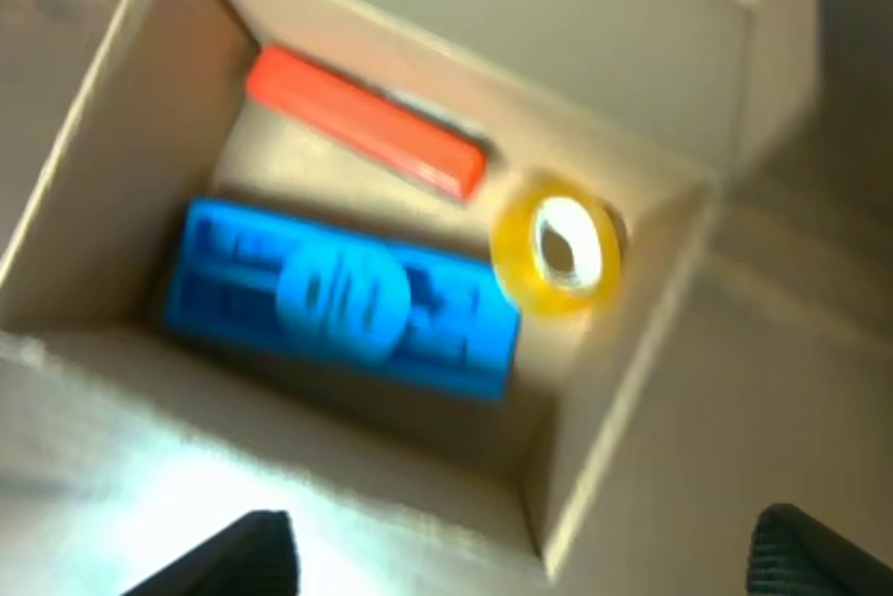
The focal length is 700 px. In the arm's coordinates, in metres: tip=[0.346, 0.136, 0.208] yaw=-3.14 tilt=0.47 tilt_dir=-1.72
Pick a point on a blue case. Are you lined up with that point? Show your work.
Blue case: at (295, 287)
Where the gripper would land: (482, 398)
Gap right in the image ≈ -0.076 m
Gap up in the image ≈ 0.048 m
Image right, in the arm's axes = (cos(yaw), sin(yaw)) = (cos(-3.14), sin(-3.14)) = (-1.000, -0.002)
Image up, in the arm's axes = (-sin(yaw), cos(yaw)) = (0.002, -1.000)
Move = gap right × image right + gap up × image up = -0.076 × (-1.000, -0.002) + 0.048 × (0.002, -1.000) = (0.076, -0.048) m
Target = tip + move = (0.346, 0.136) + (0.076, -0.048) = (0.422, 0.088) m
Length of the move = √(0.076² + (-0.048)²) = 0.090 m
Lined up (within 0.02 m)? 0.090 ≥ 0.02, so no
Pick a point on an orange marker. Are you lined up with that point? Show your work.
Orange marker: at (291, 82)
Where the gripper would land: (482, 398)
Gap right in the image ≈ -0.078 m
Gap up in the image ≈ 0.129 m
Image right, in the arm's axes = (cos(yaw), sin(yaw)) = (cos(-3.14), sin(-3.14)) = (-1.000, -0.002)
Image up, in the arm's axes = (-sin(yaw), cos(yaw)) = (0.002, -1.000)
Move = gap right × image right + gap up × image up = -0.078 × (-1.000, -0.002) + 0.129 × (0.002, -1.000) = (0.078, -0.129) m
Target = tip + move = (0.346, 0.136) + (0.078, -0.129) = (0.424, 0.007) m
Length of the move = √(0.078² + (-0.129)²) = 0.151 m
Lined up (within 0.02 m)? 0.151 ≥ 0.02, so no
